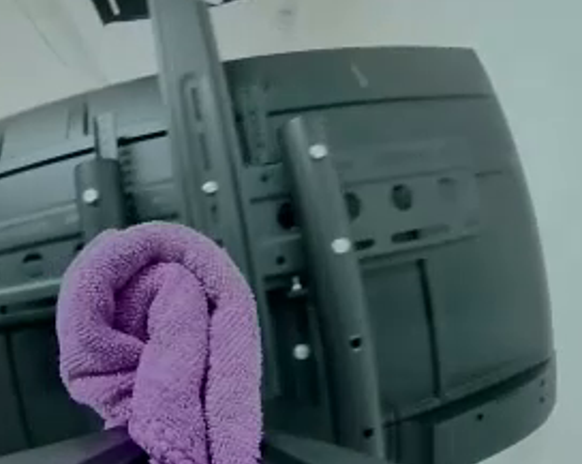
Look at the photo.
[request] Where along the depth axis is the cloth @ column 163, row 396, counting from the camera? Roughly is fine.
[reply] 77 mm
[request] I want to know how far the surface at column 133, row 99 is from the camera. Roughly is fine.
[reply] 424 mm
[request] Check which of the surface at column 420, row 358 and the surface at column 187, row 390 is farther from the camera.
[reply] the surface at column 420, row 358
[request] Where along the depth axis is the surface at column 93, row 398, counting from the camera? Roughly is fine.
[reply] 77 mm
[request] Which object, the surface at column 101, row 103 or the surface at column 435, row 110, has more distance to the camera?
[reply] the surface at column 435, row 110
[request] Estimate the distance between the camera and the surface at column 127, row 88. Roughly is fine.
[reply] 430 mm
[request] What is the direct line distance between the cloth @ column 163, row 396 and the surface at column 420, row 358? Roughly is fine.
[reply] 405 mm
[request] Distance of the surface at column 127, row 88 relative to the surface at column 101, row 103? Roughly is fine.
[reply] 46 mm
